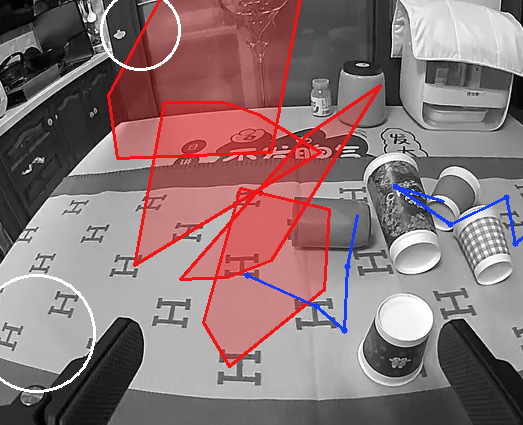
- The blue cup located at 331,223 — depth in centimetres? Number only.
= 44.2
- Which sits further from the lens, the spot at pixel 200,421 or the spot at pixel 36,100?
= spot at pixel 36,100
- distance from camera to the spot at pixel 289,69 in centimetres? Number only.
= 89.0
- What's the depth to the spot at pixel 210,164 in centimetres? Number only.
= 69.2
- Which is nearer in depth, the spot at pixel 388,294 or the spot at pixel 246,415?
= spot at pixel 246,415
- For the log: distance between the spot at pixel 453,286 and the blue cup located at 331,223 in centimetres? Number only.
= 18.3
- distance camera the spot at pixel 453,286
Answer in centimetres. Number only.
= 39.5
